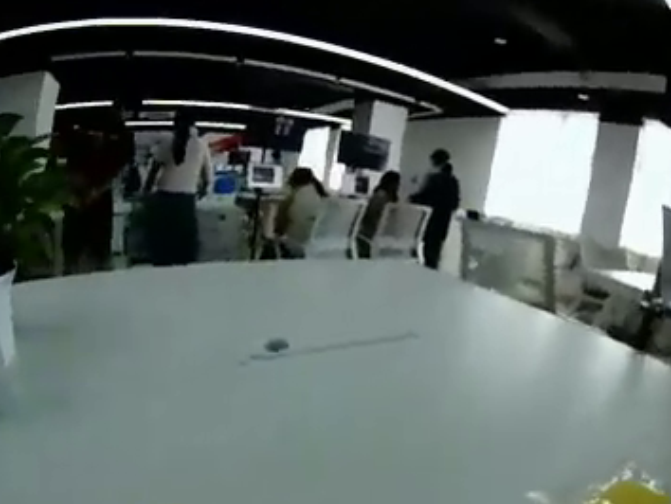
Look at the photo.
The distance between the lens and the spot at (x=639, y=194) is 361.0 centimetres.
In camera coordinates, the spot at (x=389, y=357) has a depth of 54.9 centimetres.
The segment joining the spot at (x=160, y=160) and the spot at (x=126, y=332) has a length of 236.2 centimetres.
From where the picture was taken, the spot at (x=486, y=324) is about 73.7 centimetres away.
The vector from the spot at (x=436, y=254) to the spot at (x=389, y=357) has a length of 315.7 centimetres.
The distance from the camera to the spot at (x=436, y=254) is 358.8 centimetres.
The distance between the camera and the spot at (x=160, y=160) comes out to 257.9 centimetres.
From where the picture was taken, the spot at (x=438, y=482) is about 29.0 centimetres away.
